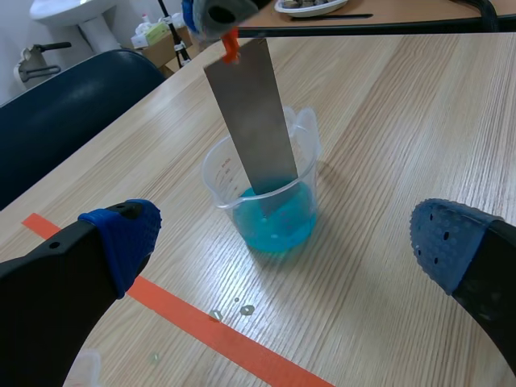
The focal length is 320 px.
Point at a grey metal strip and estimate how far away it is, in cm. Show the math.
Pixel: (254, 113)
Edge pixels: (227, 128), (281, 107)
Apparent size = √((281 − 227)² + (128 − 107)²) = 58 px
True size ≈ 4.0 cm
Distance = focal length × true size / apparent size = 320 × 4.0 / 58 = 22.1 cm
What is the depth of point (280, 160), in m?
0.253
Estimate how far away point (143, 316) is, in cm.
27.9
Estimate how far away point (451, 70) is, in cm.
41.7
